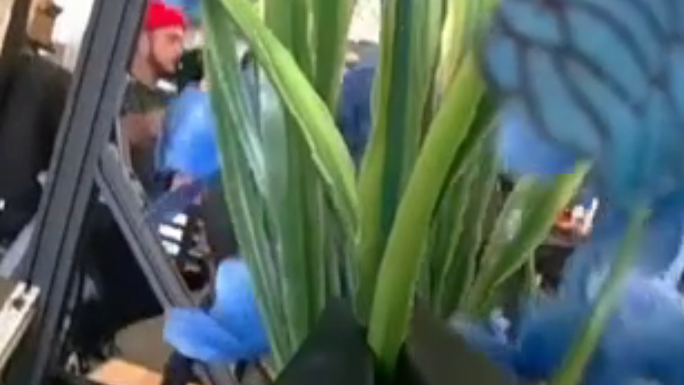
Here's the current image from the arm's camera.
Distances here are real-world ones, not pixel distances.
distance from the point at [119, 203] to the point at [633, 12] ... 54.8 centimeters
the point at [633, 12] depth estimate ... 7.8 centimeters
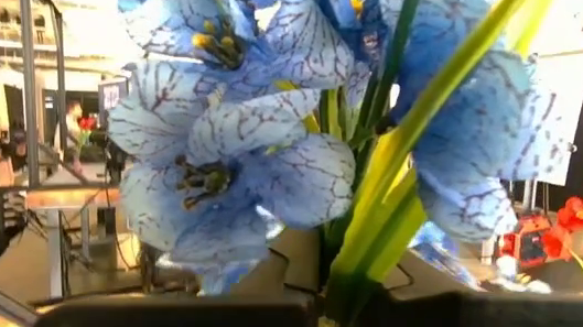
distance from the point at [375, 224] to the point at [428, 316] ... 2.9 centimeters
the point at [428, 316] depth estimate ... 4.7 centimeters
